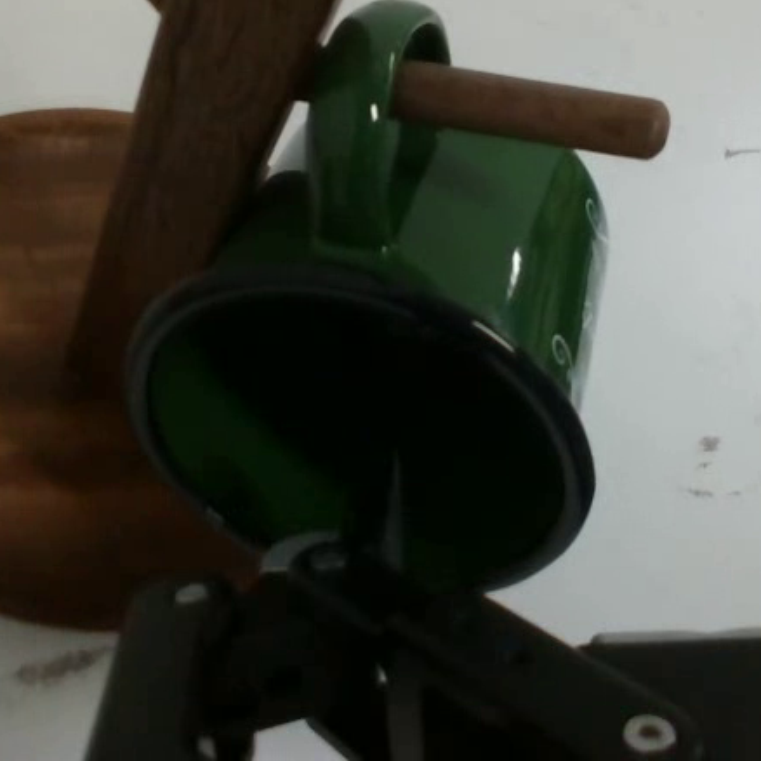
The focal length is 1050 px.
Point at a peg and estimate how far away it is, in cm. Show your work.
Location: (539, 112)
Opposite edges: (400, 90), (668, 132)
Span in pixels = √((668 - 400)² + (132 - 90)²) = 271 px
Actual span ≈ 4.4 cm
Distance = focal length · actual span / span in pixels = 1050 · 4.4 / 271 = 17.0 cm
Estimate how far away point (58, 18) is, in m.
0.332
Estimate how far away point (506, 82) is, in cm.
17.2
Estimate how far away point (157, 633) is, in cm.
12.1
